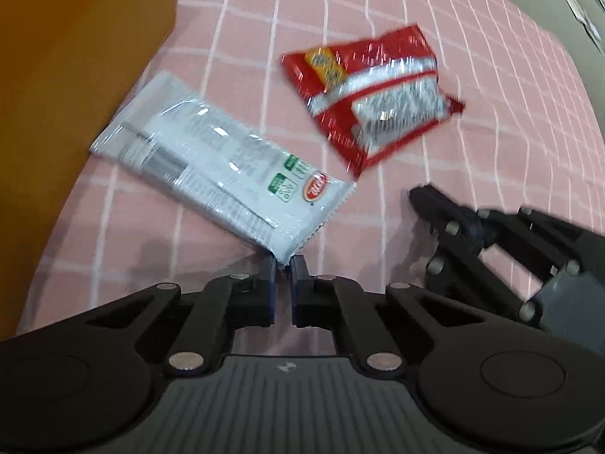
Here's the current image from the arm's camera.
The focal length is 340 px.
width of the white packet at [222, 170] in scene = 52 millimetres
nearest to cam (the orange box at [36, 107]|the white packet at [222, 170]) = The orange box
